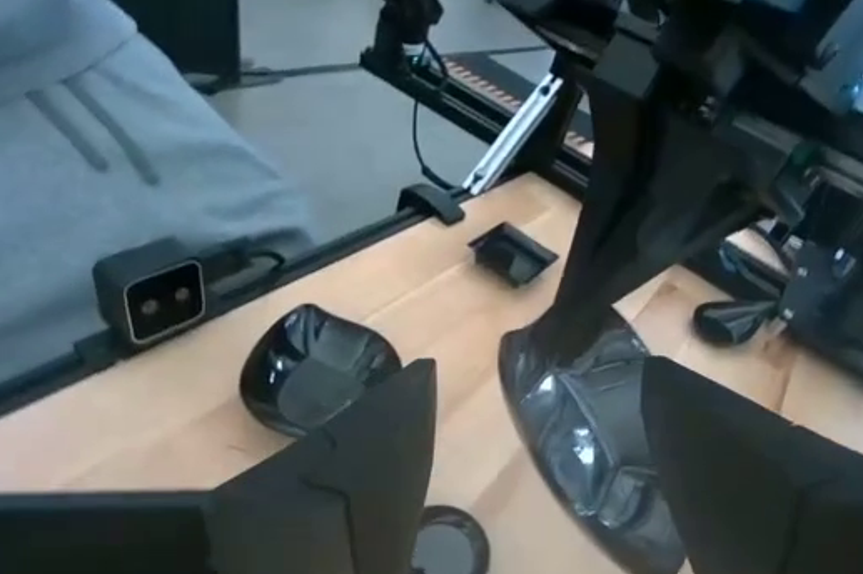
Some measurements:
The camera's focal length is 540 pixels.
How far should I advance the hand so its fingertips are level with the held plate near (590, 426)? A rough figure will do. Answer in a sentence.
For the fingertips to be even with the held plate near (590, 426), the arm must advance 5 cm.

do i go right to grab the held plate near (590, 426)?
yes

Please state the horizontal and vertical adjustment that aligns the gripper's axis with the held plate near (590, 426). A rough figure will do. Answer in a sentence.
To center the held plate near (590, 426) on the tool axis, the gripper moves 2 cm to the right and 5 cm down.

